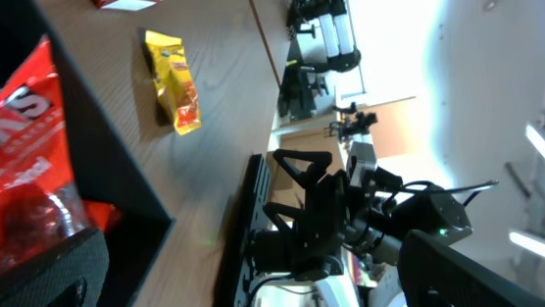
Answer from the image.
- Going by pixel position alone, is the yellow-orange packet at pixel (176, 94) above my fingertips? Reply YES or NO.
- YES.
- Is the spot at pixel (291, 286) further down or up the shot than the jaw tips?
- Down.
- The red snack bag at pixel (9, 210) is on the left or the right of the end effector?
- Left.
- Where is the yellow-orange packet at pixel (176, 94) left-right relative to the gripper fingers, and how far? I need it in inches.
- Left by 3.4 inches.
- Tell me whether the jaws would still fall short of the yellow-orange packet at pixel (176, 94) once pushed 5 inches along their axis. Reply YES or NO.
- YES.
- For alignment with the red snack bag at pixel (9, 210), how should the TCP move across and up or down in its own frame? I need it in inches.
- Left by 5.0 inches / down by 1.5 inches.
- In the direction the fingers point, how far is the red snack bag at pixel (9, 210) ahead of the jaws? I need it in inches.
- 2.4 inches.
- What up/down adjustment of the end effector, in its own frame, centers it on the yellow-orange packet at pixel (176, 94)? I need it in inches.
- Down by 2.1 inches.
